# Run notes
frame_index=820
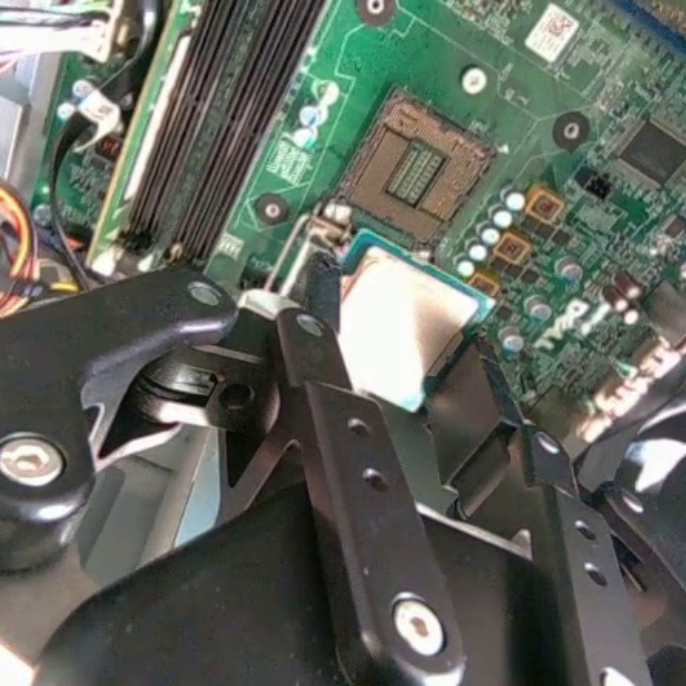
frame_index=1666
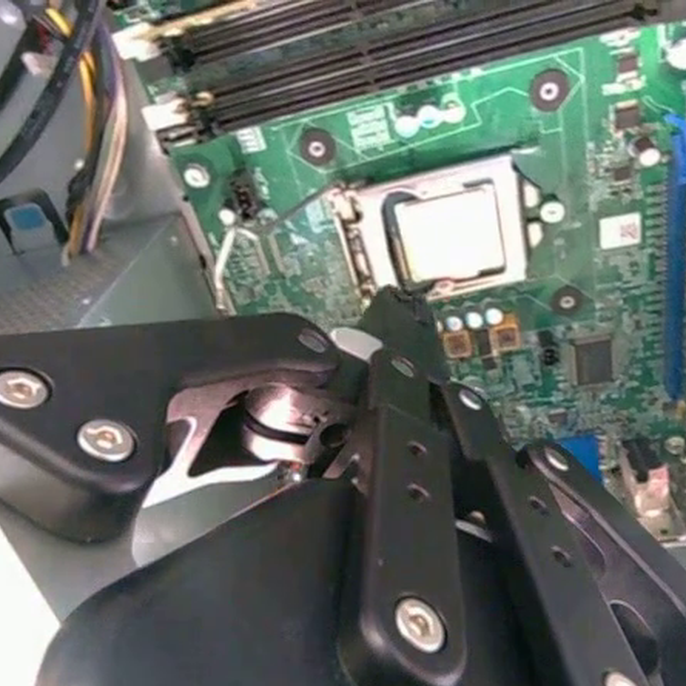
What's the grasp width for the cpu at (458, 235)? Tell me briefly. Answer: The cpu at (458, 235) has a width of 0.035 meters.
